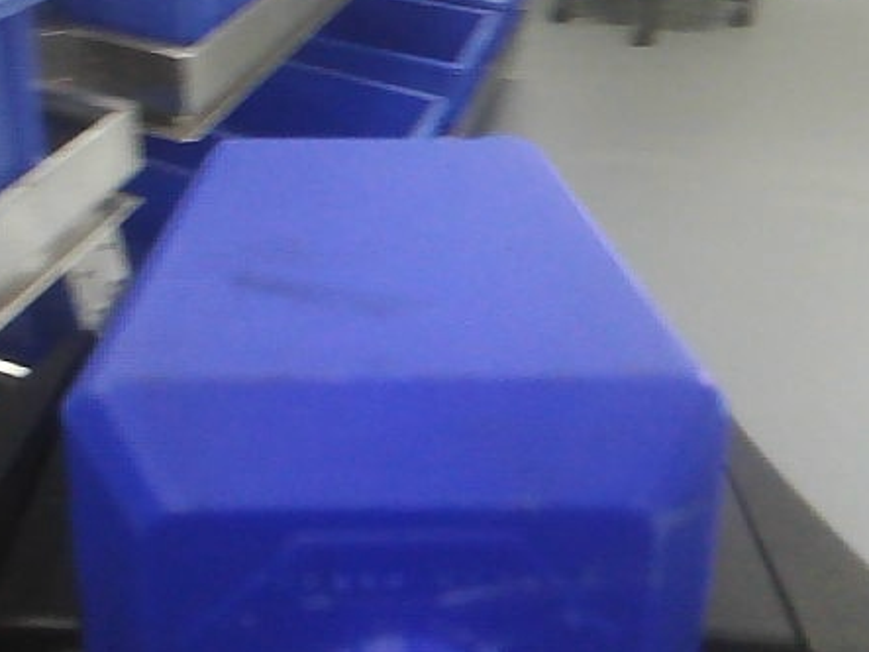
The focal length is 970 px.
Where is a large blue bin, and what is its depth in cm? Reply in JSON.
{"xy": [393, 434], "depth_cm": 7.1}
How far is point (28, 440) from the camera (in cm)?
9.5
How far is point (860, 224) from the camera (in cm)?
199.5
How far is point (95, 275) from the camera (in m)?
0.89
